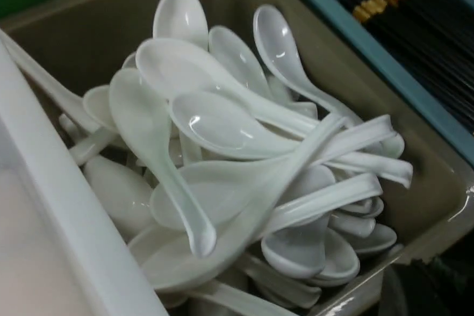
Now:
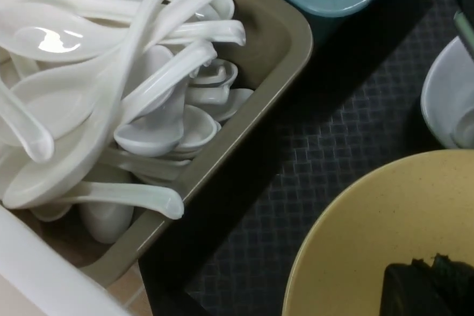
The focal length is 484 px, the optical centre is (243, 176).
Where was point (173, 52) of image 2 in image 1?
[336, 176]
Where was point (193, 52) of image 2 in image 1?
[359, 182]
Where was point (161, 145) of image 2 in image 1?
[306, 269]
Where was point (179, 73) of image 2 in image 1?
[341, 199]
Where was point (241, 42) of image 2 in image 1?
[407, 184]
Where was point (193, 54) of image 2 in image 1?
[359, 184]
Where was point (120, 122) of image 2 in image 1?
[264, 229]
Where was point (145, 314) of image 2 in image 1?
out of view
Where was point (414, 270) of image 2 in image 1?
on the gripper
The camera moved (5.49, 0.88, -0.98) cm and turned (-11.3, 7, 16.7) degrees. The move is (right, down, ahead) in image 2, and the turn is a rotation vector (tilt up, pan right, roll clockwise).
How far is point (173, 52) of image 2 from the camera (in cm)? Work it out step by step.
Match in image 1: (336, 176)
Lens distortion: small
Without the rotation = (336, 176) rotated by (11.3, -7, -16.7) degrees = (260, 63)
Disparity in x = 260 - 173 = 87 px
Pixels from centre = 260 - 243 = 17 px
Depth = (focal length * move right - pixels from centre * move ahead) / disparity = (484 * 5.49 - 17 * (-0.98)) / 87 = (2657.16 - (-16.66)) / 87 = 2673.82 / 87 = 30.7 cm
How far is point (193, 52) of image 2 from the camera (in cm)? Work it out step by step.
Match in image 1: (359, 182)
Lens distortion: small
Without the rotation = (359, 182) rotated by (11.3, -7, -16.7) degrees = (283, 62)
Disparity in x = 283 - 193 = 90 px
Pixels from centre = 283 - 243 = 40 px
Depth = (focal length * move right - pixels from centre * move ahead) / disparity = (484 * 5.49 - 40 * (-0.98)) / 90 = (2657.16 - (-39.2)) / 90 = 2696.36 / 90 = 30.0 cm
